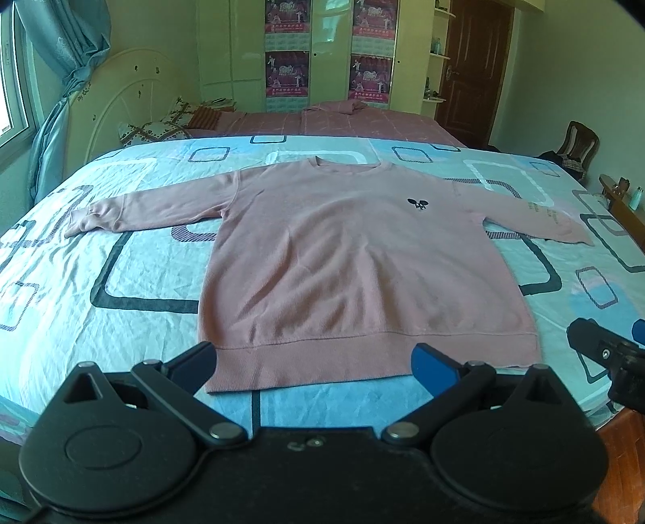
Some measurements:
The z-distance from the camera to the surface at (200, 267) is 0.42 metres.
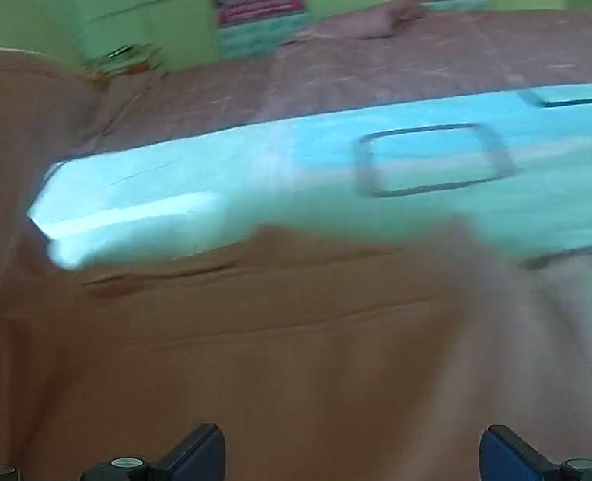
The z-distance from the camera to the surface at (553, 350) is 0.23 metres.
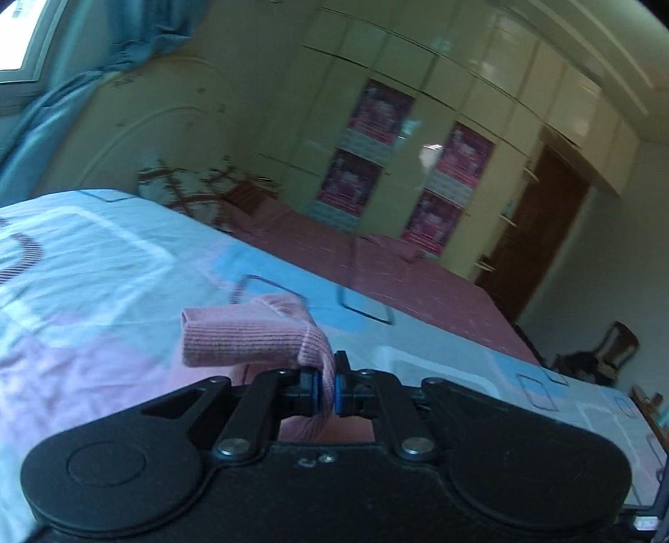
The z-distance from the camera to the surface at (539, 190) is 2.59 metres.
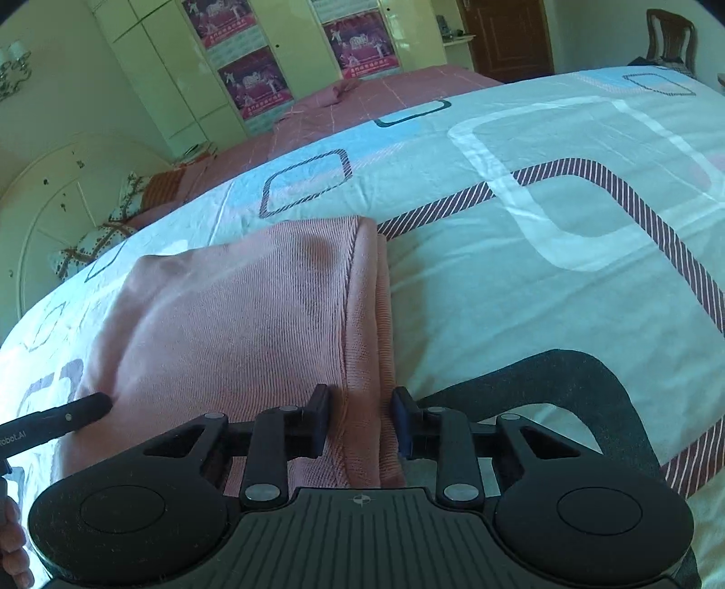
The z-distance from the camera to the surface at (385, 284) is 0.18 metres.
